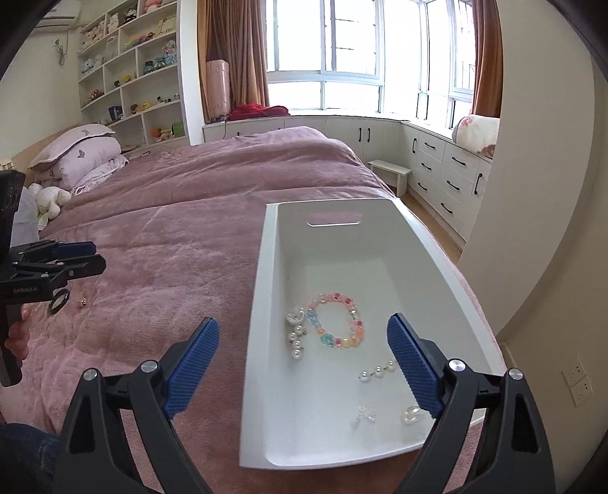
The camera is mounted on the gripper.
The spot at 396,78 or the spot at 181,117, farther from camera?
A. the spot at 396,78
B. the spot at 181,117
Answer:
A
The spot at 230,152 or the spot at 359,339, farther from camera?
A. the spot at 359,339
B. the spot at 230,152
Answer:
B
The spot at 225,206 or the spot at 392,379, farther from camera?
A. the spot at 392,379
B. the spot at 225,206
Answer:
B
